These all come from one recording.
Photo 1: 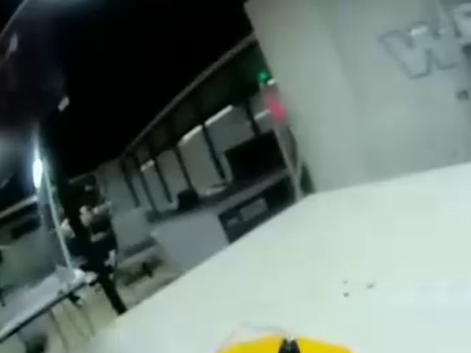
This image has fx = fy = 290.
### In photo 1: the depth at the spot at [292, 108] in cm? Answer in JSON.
{"value_cm": 273}

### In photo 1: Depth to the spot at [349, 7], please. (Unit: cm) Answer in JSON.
{"value_cm": 225}

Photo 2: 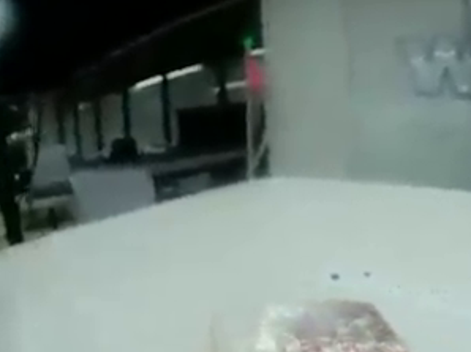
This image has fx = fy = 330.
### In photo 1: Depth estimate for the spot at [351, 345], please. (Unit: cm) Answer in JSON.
{"value_cm": 24}

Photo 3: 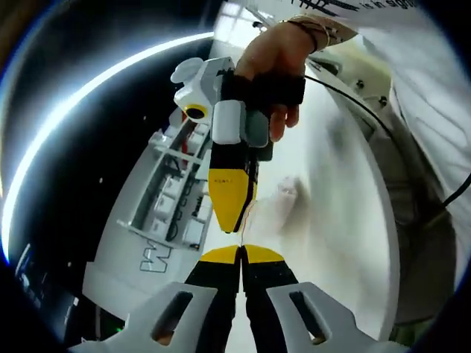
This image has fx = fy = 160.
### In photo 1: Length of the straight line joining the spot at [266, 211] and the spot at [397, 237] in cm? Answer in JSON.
{"value_cm": 210}

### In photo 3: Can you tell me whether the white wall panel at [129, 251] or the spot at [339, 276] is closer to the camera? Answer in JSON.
{"value": "spot at [339, 276]"}

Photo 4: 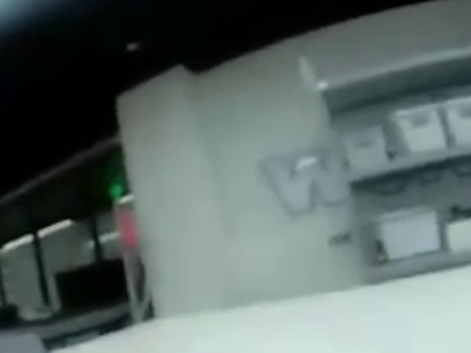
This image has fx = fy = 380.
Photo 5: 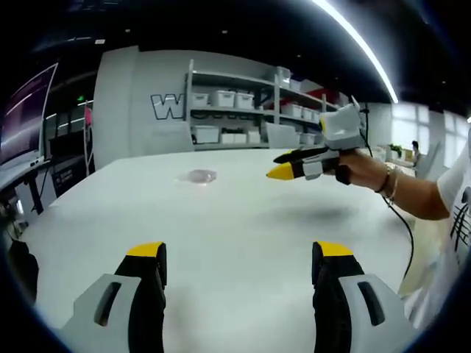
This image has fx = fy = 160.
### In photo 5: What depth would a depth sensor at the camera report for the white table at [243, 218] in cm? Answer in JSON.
{"value_cm": 26}

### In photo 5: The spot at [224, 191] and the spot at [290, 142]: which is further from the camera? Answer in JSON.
{"value": "spot at [290, 142]"}

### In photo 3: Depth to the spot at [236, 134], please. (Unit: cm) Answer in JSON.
{"value_cm": 11}

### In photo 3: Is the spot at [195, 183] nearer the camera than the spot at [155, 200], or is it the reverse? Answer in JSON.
{"value": "spot at [155, 200]"}

